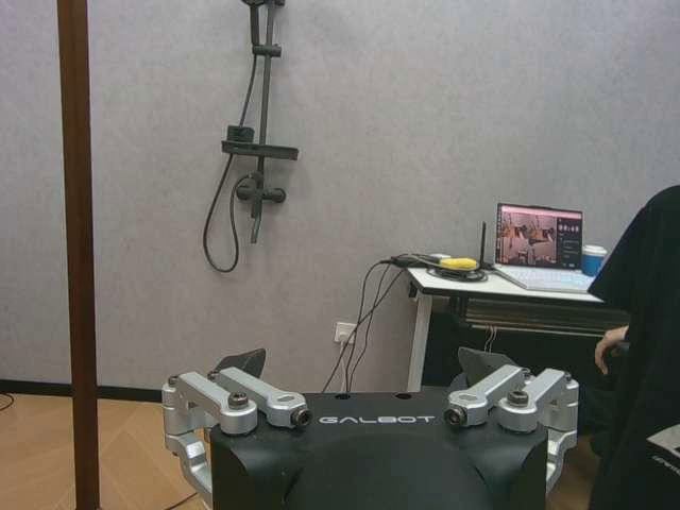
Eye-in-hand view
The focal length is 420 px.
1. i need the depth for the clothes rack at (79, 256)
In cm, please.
Close to 90.8 centimeters.
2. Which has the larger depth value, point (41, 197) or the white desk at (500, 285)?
Looks like point (41, 197).
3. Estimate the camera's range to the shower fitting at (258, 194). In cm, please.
I'd estimate 159.9 centimeters.
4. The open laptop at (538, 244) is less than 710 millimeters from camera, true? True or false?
False.
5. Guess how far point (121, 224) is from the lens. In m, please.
I'd estimate 1.693 meters.
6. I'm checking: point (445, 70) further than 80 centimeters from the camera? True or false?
True.
